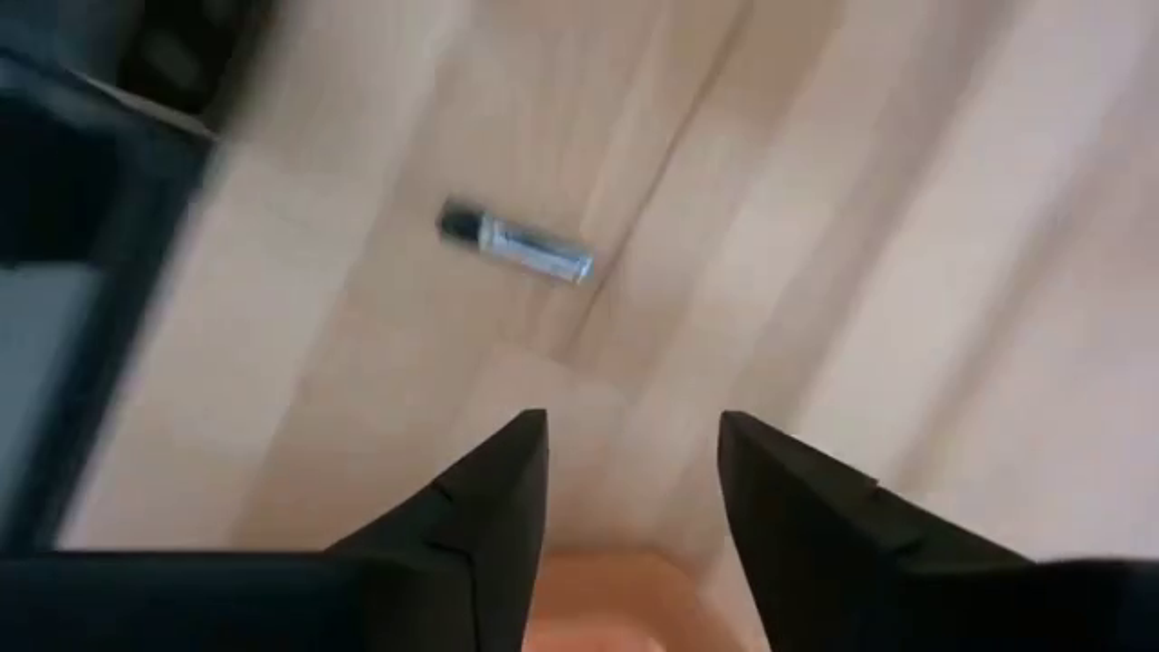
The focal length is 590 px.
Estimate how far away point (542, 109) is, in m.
0.152
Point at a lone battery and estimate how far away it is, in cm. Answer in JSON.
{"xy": [517, 245], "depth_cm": 15.5}
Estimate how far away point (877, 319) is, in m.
0.170
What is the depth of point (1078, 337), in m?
0.177
